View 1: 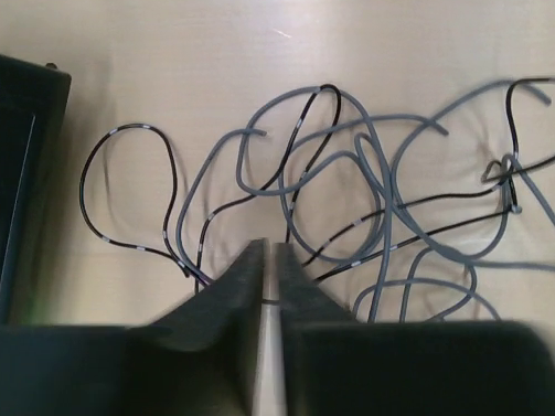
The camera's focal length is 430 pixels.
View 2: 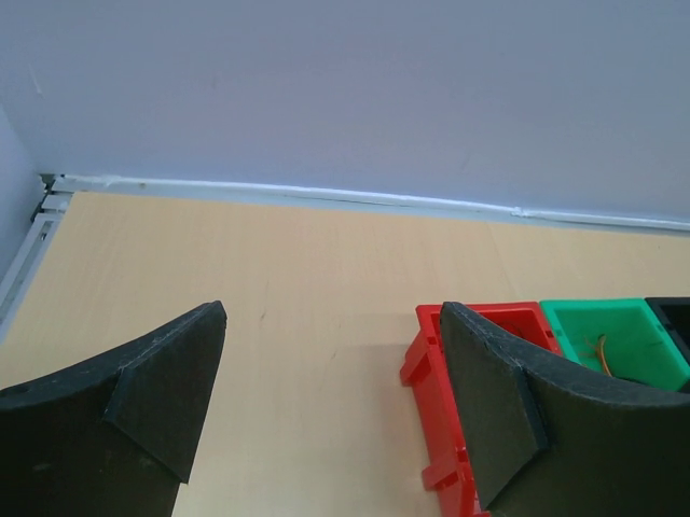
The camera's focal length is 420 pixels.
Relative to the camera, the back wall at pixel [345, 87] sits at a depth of 0.440 m.
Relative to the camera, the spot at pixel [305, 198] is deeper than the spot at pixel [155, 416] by 0.438 m.
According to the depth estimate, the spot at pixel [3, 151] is 0.430 m from the camera.
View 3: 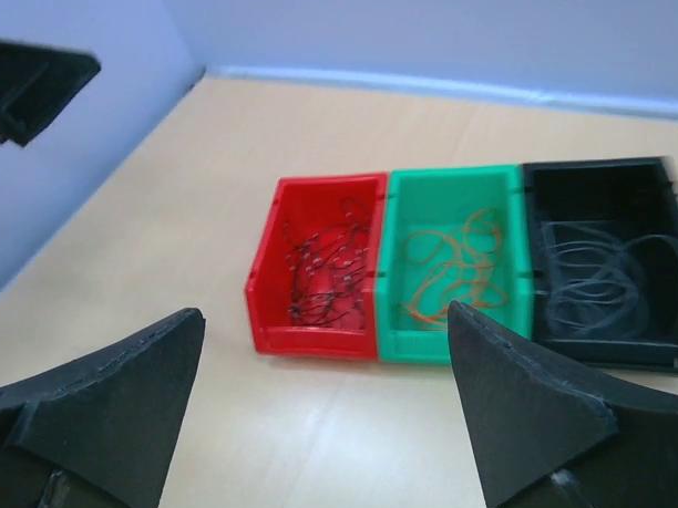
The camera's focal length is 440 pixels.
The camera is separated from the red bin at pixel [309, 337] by 0.394 m.
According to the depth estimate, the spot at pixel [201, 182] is 0.619 m from the camera.
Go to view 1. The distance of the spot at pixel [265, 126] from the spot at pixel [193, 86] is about 0.031 m.
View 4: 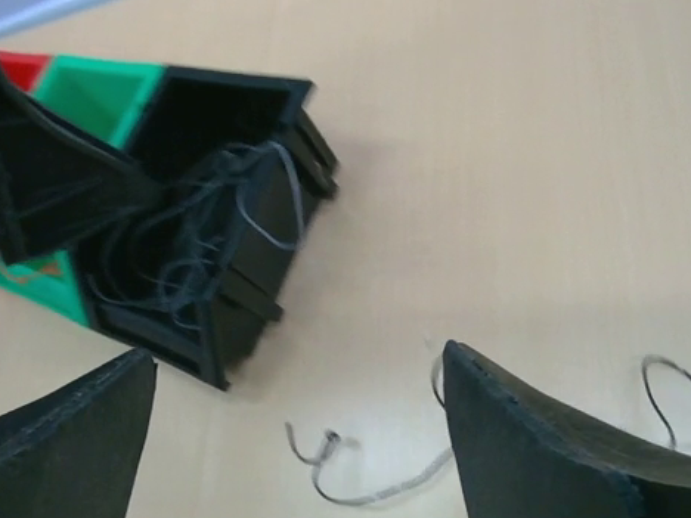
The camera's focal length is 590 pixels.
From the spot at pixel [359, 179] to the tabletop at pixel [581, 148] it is 0.135 m.
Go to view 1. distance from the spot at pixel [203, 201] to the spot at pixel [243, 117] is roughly 0.036 m
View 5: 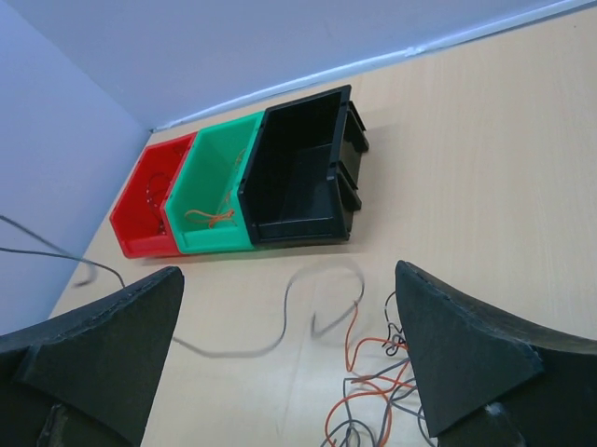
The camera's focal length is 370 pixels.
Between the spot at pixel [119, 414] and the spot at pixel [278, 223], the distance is 0.316 m.
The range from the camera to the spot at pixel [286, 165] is 0.497 m.
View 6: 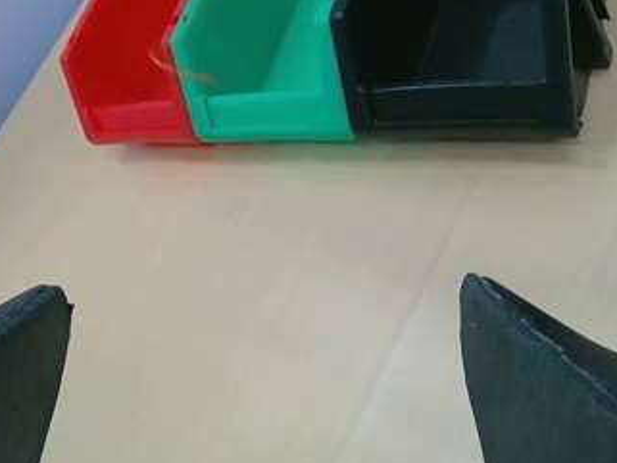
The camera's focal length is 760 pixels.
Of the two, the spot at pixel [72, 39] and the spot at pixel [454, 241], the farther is the spot at pixel [72, 39].
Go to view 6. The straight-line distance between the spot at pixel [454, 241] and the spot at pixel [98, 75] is 0.297 m.
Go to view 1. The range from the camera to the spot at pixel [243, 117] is 0.162 m.
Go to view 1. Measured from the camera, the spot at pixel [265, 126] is 0.162 m away.
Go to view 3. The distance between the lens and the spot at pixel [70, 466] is 0.076 m.
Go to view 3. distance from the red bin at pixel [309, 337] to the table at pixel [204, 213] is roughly 0.272 m
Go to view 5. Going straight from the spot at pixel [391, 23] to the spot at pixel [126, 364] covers 0.564 m.
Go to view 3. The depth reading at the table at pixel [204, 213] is 0.579 m.
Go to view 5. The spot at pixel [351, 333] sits 0.349 m from the camera.
